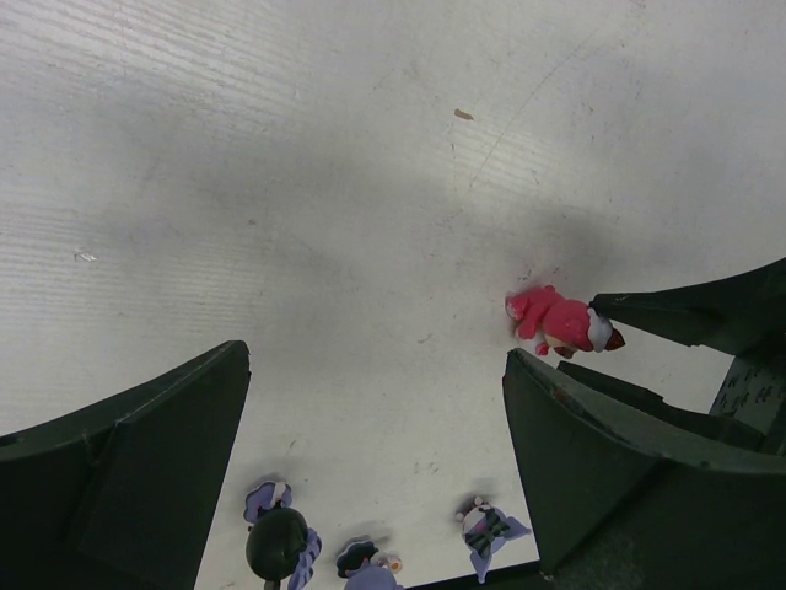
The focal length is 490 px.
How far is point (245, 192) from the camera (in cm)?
22.4
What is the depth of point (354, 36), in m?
0.219
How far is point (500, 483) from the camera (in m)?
0.384
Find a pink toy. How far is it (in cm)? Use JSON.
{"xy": [563, 325], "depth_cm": 28.3}
